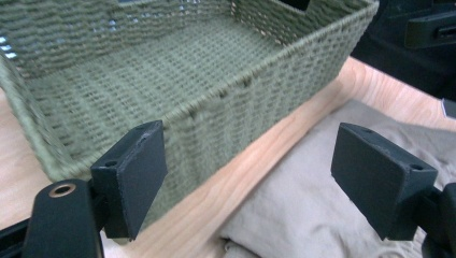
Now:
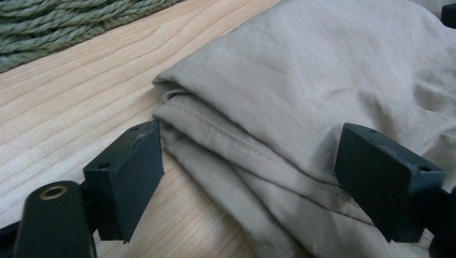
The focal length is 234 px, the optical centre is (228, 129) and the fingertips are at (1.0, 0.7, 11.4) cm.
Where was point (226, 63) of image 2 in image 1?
[254, 221]
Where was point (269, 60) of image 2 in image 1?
[275, 218]
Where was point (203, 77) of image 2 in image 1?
[244, 235]
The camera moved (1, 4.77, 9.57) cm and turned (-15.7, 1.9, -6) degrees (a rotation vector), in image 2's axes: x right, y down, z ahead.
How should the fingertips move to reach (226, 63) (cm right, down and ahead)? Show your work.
Same point in image 1: (254, 221)
Lens distortion: small
Without the rotation = (254, 221) rotated by (15.7, -1.9, 6) degrees = (239, 154)
Parallax in y = 154 - 63 = 91 px
Pixels from centre = 154 - 129 = 25 px
Depth = (focal length * move down - pixels from centre * move ahead) / parallax = (234 * 4.77 - 25 * 9.57) / 91 = (1116.18 - 239.25) / 91 = 876.93 / 91 = 9.6 cm
Right of the camera = (x - centre x) * depth / focal length = (226 - 228) * 9.6 / 234 = -0.1 cm
Down from the camera = (y - centre y) * depth / focal length = (63 - 129) * 9.6 / 234 = -2.7 cm
Offset = (right, down, depth) - fingertips = (-0.1, -2.7, 9.6) - (1.0, 0.7, 11.4) = (-1.1, -3.4, -1.8) cm
Would closing now pinch that exact spot? no
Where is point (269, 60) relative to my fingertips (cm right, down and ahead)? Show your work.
Same point in image 1: (275, 218)
Lens distortion: small
Without the rotation = (275, 218) rotated by (15.7, -1.9, 6) degrees = (259, 153)
Parallax in y = 153 - 60 = 93 px
Pixels from centre = 153 - 129 = 24 px
Depth = (focal length * move down - pixels from centre * move ahead) / parallax = (234 * 4.77 - 24 * 9.57) / 93 = (1116.18 - 229.68) / 93 = 886.5 / 93 = 9.5 cm
Right of the camera = (x - centre x) * depth / focal length = (269 - 228) * 9.5 / 234 = 1.7 cm
Down from the camera = (y - centre y) * depth / focal length = (60 - 129) * 9.5 / 234 = -2.8 cm
Offset = (right, down, depth) - fingertips = (1.7, -2.8, 9.5) - (1.0, 0.7, 11.4) = (0.7, -3.5, -1.9) cm
Would closing now pinch that exact spot? no
